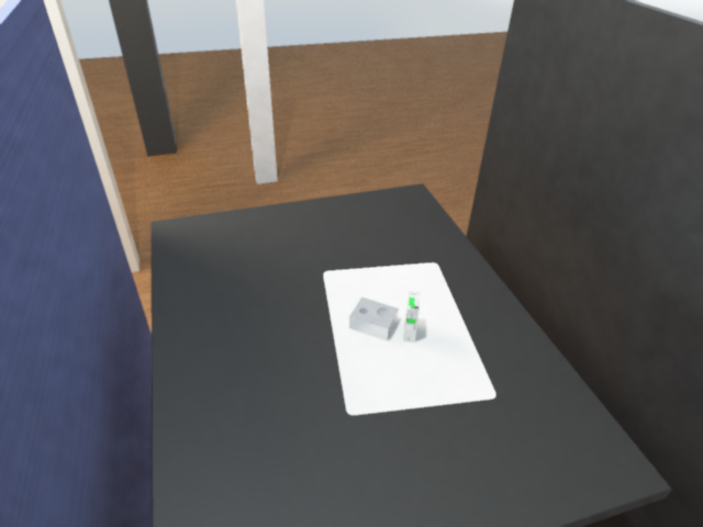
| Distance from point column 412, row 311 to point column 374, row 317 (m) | 0.09 |
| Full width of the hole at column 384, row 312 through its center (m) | 0.03 |
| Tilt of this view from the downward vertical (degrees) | 51 |
